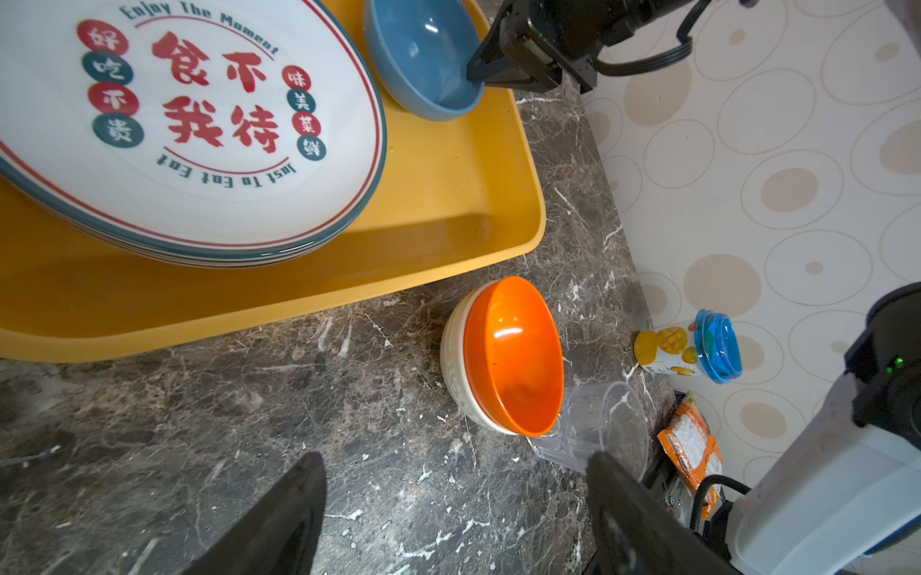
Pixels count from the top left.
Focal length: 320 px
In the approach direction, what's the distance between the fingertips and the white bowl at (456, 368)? 121 millimeters
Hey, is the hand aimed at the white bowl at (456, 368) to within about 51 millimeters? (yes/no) No
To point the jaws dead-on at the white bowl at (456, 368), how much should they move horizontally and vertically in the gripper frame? Right: 2 millimeters; down: 64 millimeters
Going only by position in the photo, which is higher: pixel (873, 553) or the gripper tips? The gripper tips
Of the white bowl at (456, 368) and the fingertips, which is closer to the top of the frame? The white bowl at (456, 368)
